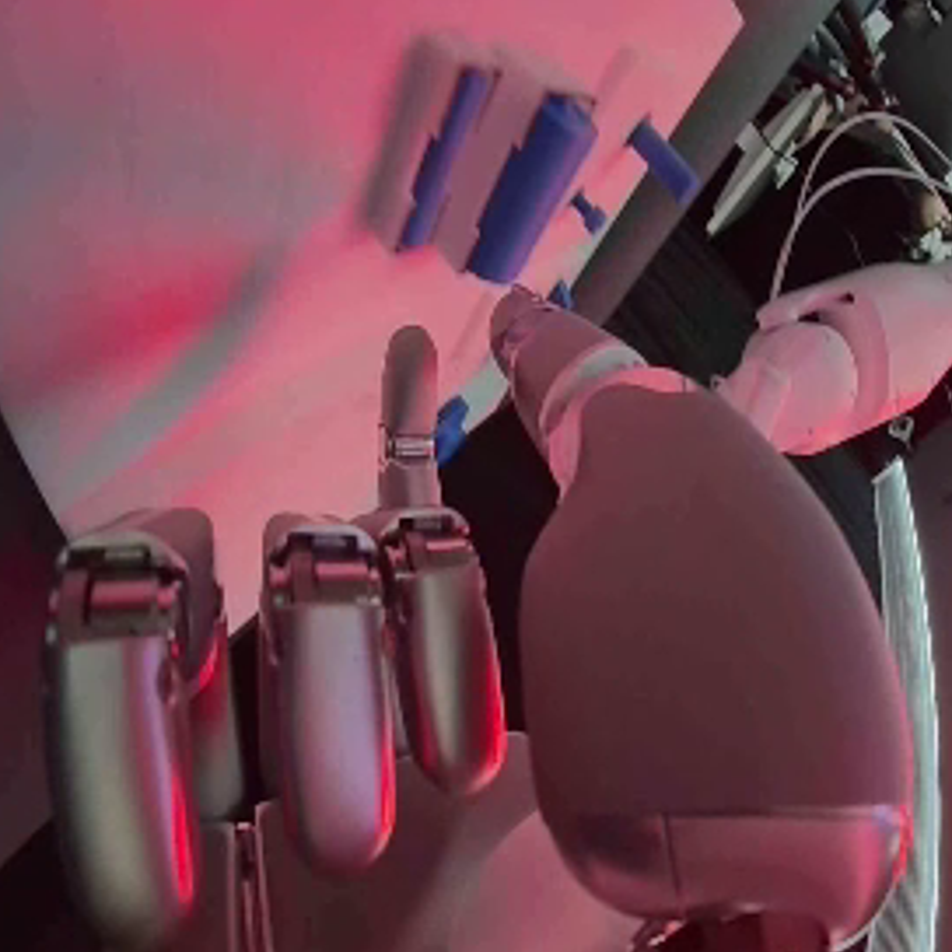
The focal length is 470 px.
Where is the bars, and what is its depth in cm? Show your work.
Position in the image: (523, 180)
Opposite edges: (482, 279), (576, 103)
Apparent span = sqrt((576 - 482)^2 + (279 - 103)^2) = 200 px
Actual span ≈ 6.0 cm
Distance from the camera = focal length * actual span / apparent span = 470 * 6.0 / 200 = 14.1 cm
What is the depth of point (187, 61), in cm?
6.1
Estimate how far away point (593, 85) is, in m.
0.174
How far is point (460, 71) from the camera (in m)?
0.102
